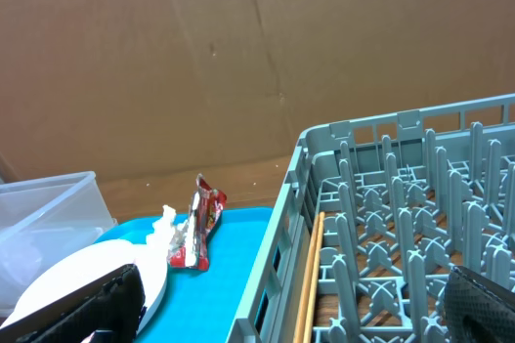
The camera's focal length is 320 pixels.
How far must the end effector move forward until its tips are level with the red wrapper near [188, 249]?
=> 0.234 metres
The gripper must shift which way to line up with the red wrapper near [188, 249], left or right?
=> left
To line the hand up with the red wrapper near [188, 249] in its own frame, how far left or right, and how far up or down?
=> left 0.128 metres and down 0.181 metres
